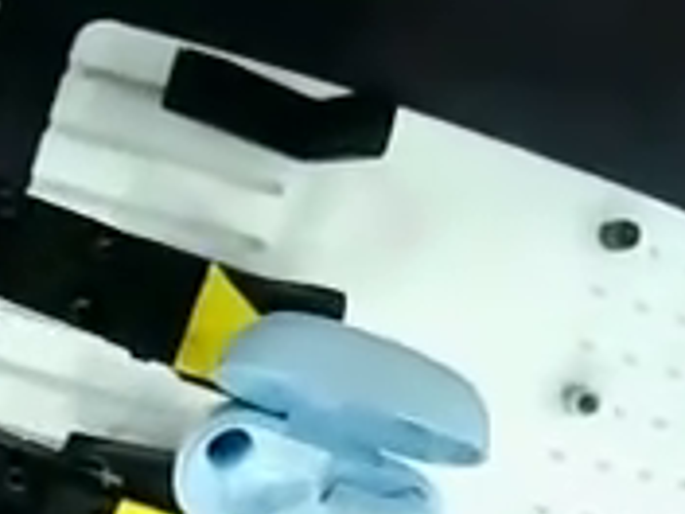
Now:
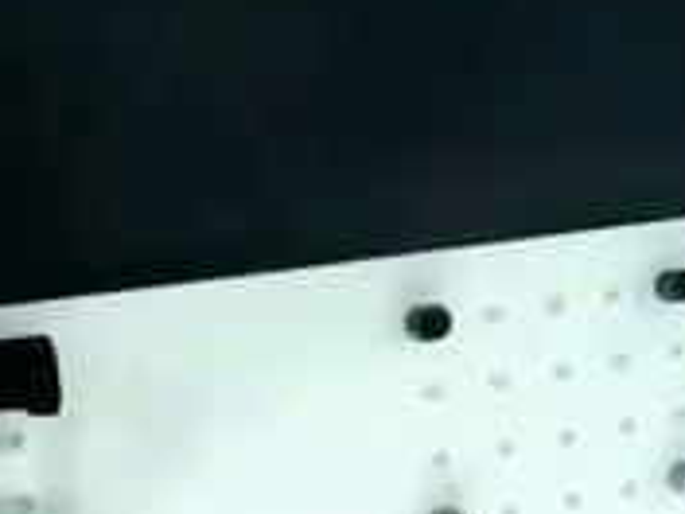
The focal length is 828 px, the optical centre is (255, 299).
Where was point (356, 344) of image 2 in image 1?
[560, 227]
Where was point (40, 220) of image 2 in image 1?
[357, 29]
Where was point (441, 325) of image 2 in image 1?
[625, 241]
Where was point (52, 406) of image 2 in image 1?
[365, 155]
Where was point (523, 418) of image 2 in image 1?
[648, 343]
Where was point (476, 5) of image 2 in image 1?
out of view
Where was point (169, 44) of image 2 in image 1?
out of view
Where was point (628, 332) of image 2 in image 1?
out of view
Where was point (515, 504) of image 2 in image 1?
[623, 407]
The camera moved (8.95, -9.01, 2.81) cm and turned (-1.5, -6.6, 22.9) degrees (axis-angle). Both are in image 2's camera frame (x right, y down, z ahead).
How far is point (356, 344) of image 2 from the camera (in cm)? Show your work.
In image 1: (560, 227)
Lens distortion: too large to triangulate
Depth by eye ≈ 23.4 cm
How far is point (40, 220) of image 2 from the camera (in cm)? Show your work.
In image 1: (357, 29)
Lens distortion: too large to triangulate
Depth by eye ≈ 24.2 cm
